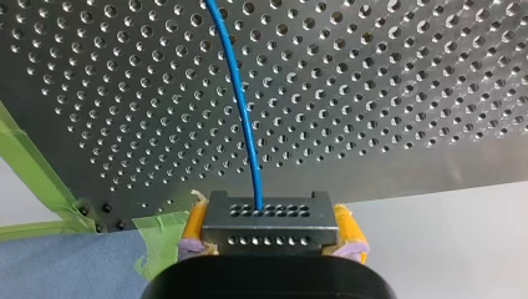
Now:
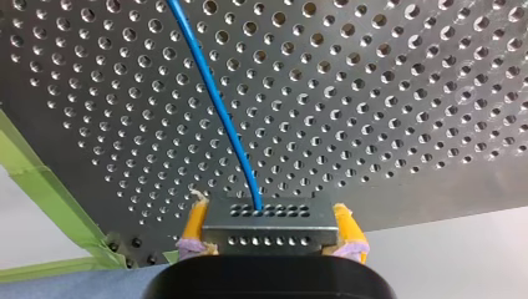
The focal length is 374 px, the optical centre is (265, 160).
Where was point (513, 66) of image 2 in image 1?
[476, 61]
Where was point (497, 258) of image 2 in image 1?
[447, 234]
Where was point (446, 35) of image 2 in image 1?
[422, 29]
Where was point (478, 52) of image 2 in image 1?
[448, 47]
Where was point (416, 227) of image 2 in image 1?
[378, 203]
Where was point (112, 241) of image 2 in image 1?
[83, 205]
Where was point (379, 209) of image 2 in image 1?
[346, 186]
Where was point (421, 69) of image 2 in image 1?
[398, 57]
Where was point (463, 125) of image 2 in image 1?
[431, 110]
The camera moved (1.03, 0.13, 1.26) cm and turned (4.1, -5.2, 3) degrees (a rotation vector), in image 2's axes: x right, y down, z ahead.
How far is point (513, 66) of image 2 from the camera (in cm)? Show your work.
Match in image 1: (476, 61)
Lens distortion: small
With the camera's turn undone = (476, 61) rotated by (-4.1, 5.2, -3) degrees = (514, 72)
Shift in y = 72 − 66 = 6 px, too small to triangulate
Estimated depth ≈ 25.4 cm
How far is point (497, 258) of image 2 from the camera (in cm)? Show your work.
Match in image 1: (447, 234)
Lens distortion: small
With the camera's turn undone = (447, 234) rotated by (-4.1, 5.2, -3) degrees = (499, 256)
Shift in x = 499 − 497 = 2 px, too small to triangulate
Estimated depth ≈ 37.9 cm
